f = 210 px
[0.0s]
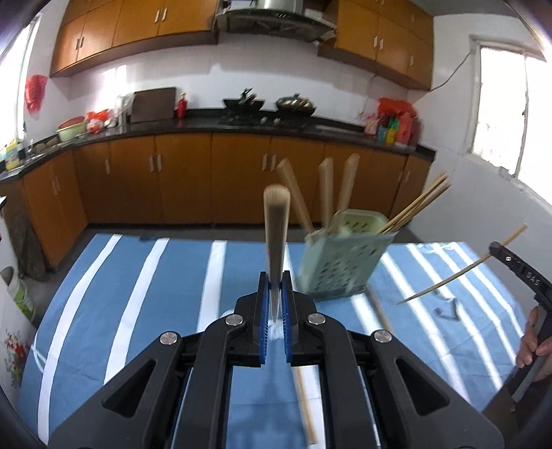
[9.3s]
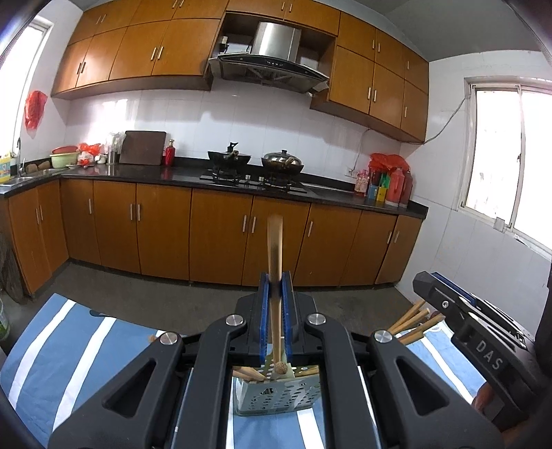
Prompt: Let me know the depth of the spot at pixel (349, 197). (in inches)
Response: The depth is 66.6 in.

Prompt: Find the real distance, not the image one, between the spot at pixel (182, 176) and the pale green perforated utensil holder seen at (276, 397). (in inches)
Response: I'd say 53.1 in.

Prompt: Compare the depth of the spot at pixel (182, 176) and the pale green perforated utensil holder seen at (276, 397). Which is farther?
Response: It would be the spot at pixel (182, 176).

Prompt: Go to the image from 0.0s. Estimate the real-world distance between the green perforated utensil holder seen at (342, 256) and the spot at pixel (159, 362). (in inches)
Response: Straight line: 11.0 in.

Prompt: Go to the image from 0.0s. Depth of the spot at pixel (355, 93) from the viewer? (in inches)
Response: Roughly 66.4 in.

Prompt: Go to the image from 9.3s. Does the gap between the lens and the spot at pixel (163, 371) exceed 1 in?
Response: Yep.

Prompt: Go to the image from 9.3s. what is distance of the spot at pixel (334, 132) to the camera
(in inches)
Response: 71.0 in or so.

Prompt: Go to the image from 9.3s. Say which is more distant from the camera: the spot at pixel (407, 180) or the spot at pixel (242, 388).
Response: The more distant is the spot at pixel (407, 180).

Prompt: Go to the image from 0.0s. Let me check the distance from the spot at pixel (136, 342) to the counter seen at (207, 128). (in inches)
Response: About 48.7 in.

